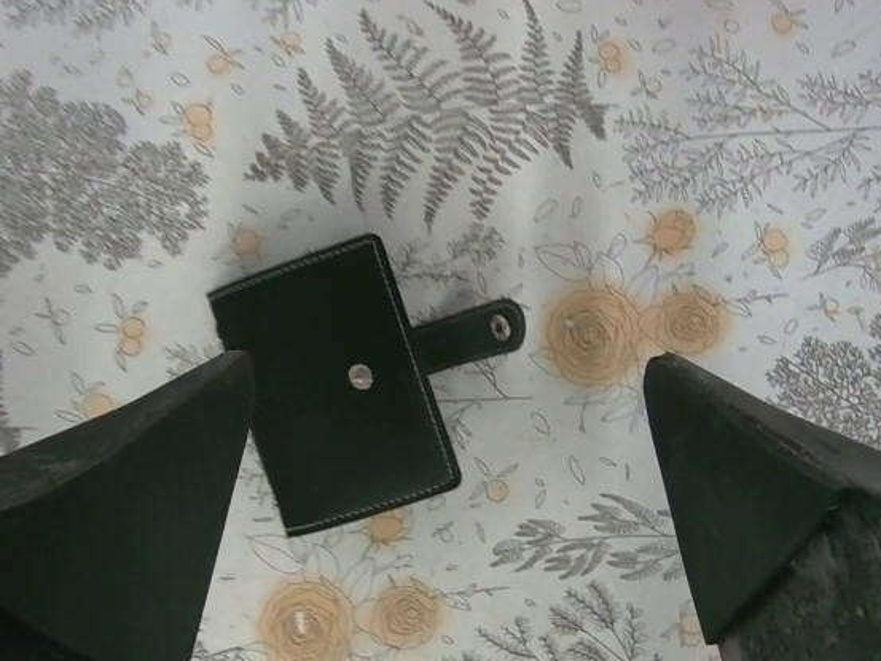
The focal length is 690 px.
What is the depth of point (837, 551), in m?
0.077
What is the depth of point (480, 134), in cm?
30.0
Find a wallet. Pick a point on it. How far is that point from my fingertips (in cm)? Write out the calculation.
Where the fingertips would meet: at (449, 371), depth ≈ 14.9 cm
Wallet: at (349, 430), depth ≈ 26.5 cm
Forward = object depth - fingertip depth = 26.5 - 14.9 = 11.6 cm
Right of the fingertips ≈ -3.9 cm
Down from the fingertips ≈ 3.7 cm
Total distance = sqrt(forward^2 + right^2 + down^2) = sqrt(11.6^2 + (-3.9)^2 + 3.7^2) = 12.8 cm
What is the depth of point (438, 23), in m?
0.303
